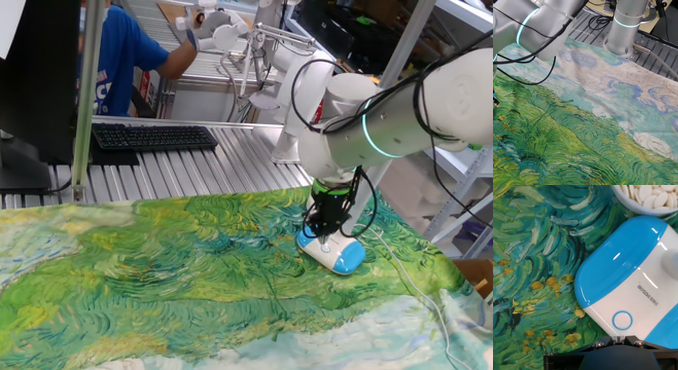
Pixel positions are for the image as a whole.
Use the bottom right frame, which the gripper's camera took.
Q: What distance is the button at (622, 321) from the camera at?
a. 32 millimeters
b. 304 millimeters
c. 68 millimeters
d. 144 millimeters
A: b.
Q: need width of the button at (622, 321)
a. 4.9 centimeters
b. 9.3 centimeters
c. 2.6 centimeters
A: c.
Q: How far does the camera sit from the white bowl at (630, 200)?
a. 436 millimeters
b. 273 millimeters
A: b.
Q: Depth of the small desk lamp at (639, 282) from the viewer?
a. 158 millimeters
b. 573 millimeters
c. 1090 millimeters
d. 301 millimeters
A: d.
